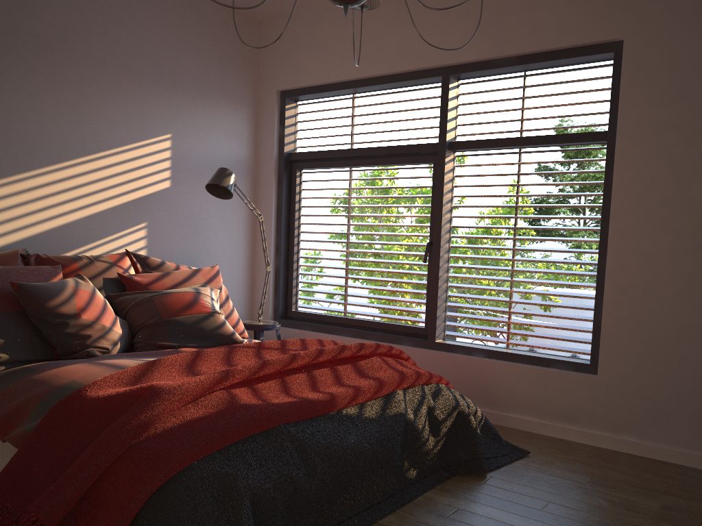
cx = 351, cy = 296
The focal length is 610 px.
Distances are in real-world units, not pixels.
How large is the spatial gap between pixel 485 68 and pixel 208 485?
10.5 ft

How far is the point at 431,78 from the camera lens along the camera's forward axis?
419cm

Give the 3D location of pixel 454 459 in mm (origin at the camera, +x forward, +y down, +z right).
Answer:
(3035, 818, 519)

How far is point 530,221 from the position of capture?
3944mm

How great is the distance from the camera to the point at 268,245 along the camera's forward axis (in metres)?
5.06

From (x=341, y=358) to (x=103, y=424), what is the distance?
116 centimetres

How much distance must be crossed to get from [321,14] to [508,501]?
3.73 metres

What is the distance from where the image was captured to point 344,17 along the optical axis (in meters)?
4.51

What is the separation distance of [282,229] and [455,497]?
2.91m

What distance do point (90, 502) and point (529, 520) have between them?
1.73m

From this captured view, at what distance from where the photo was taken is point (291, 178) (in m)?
5.05

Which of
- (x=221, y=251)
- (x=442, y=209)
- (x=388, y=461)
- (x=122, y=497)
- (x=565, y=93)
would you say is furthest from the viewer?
(x=221, y=251)

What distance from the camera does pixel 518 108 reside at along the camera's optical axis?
156 inches

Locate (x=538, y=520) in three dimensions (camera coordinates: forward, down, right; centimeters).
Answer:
(257, 95, 79)

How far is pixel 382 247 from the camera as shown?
4.62 m

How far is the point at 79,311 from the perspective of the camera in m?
3.02

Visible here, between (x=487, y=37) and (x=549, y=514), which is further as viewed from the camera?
(x=487, y=37)

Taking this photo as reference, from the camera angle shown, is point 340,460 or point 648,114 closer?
point 340,460

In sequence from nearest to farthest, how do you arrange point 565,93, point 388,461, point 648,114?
point 388,461 → point 648,114 → point 565,93

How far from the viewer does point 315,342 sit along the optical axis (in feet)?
10.7

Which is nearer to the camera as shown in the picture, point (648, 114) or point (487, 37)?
point (648, 114)

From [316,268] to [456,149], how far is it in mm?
1526

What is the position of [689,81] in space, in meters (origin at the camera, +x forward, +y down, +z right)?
(3.23, -1.15, 1.80)
